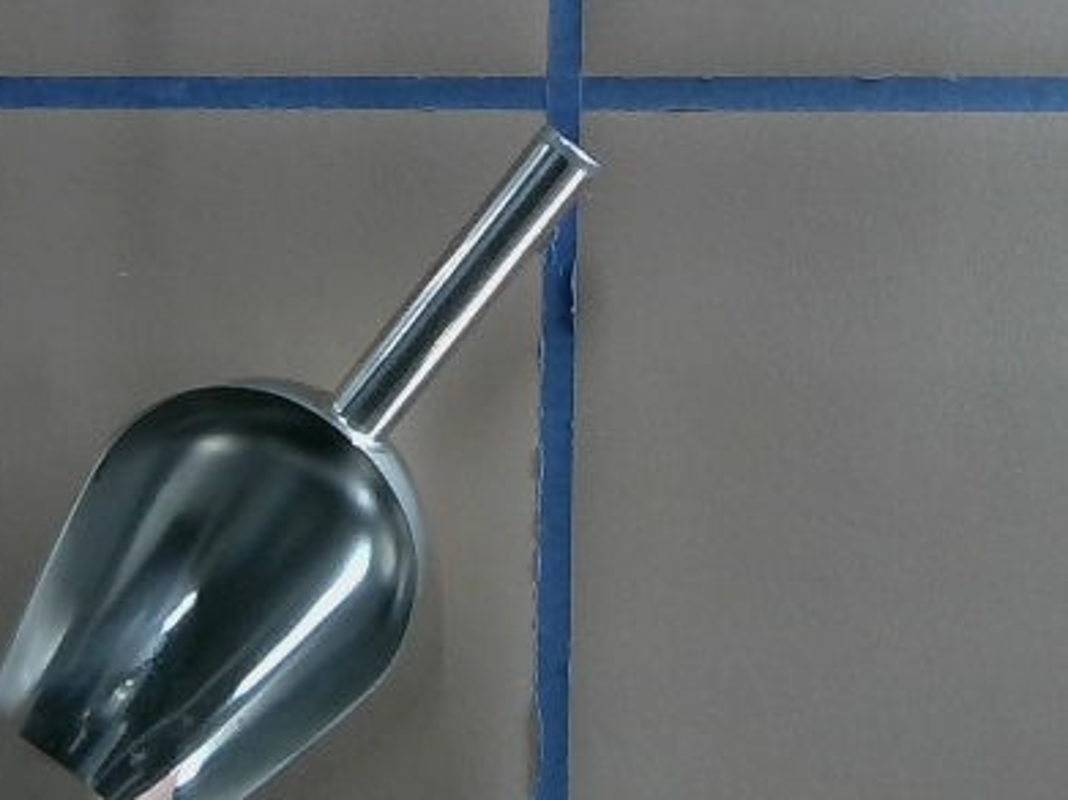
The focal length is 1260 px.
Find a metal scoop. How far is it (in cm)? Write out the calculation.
Pixel: (222, 596)
Edges: (68, 765), (593, 165)
Apparent span = √((593 - 68)² + (765 - 165)²) = 797 px
True span ≈ 23.0 cm
Depth = focal length × true span / apparent span = 1260 × 23.0 / 797 = 36.4 cm
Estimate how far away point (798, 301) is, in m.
0.372
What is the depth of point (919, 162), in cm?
37.1
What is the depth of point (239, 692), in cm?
34.9
